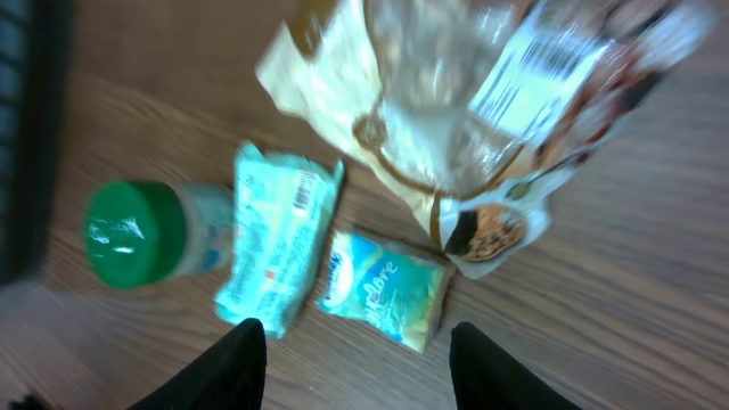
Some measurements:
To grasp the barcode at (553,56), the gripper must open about 1.6 centimetres.
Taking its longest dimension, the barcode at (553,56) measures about 2.3 centimetres.
